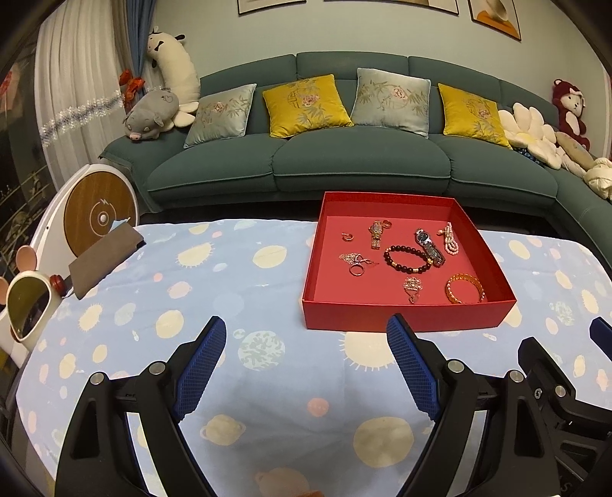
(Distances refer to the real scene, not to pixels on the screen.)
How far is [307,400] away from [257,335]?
0.09 m

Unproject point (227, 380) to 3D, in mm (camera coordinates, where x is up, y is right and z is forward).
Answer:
(-126, -81, 208)

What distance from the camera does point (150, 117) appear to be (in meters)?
0.86

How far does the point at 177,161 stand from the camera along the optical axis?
0.98 m

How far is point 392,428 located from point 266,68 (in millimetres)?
1698

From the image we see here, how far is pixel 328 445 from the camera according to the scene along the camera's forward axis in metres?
0.15

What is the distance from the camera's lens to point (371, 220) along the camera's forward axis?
401 millimetres

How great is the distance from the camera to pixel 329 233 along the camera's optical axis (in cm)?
38.1

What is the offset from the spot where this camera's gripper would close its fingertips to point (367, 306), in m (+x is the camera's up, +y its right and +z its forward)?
(-0.010, 0.055, 0.079)

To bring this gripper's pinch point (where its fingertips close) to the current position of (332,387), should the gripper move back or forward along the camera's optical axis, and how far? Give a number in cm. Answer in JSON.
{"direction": "forward", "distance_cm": 6.8}

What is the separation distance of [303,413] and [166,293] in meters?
0.26

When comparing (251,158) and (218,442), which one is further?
(251,158)

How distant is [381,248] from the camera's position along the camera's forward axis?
13.54 inches

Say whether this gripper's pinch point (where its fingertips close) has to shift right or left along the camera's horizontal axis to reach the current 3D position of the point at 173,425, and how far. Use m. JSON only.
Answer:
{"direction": "left", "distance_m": 0.035}

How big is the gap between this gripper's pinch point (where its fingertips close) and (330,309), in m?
0.09

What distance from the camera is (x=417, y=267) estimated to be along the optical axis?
1.004 feet

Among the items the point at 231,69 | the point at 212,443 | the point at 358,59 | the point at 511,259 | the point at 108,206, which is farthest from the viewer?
the point at 231,69

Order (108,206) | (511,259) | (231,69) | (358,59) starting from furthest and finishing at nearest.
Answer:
(231,69) > (358,59) > (108,206) > (511,259)

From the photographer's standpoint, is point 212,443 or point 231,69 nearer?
point 212,443

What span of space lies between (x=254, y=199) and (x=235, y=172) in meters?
0.15

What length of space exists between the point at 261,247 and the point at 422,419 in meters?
0.32

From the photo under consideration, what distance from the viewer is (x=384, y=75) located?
0.95 m

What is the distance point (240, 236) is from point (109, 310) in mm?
269

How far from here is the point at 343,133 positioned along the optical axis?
94.2 cm

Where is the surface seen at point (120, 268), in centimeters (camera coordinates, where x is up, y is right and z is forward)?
(-2.2, -37.3, 36.6)

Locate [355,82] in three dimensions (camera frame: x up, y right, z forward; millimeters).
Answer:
(1017, 283, 1090)

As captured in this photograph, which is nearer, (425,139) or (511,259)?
(511,259)
